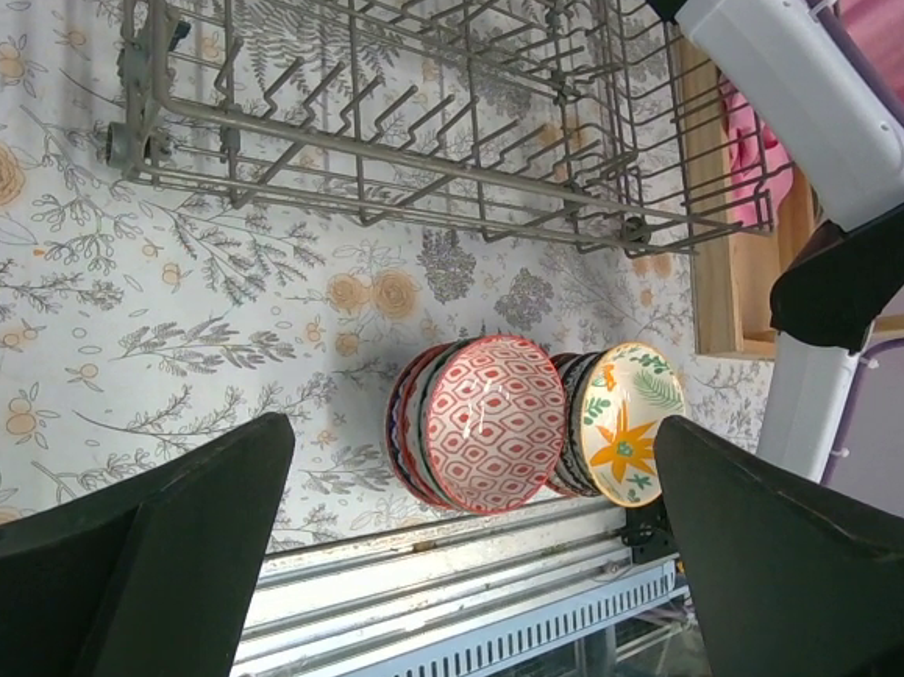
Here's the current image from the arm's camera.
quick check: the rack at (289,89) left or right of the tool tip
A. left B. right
A. left
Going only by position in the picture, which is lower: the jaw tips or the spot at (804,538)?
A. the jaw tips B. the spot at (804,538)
B. the spot at (804,538)
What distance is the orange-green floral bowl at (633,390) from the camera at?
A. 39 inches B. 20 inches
B. 20 inches
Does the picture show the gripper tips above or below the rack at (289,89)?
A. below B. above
A. below
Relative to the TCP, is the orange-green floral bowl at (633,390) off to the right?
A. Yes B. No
A. Yes
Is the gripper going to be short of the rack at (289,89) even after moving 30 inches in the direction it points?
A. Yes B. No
B. No
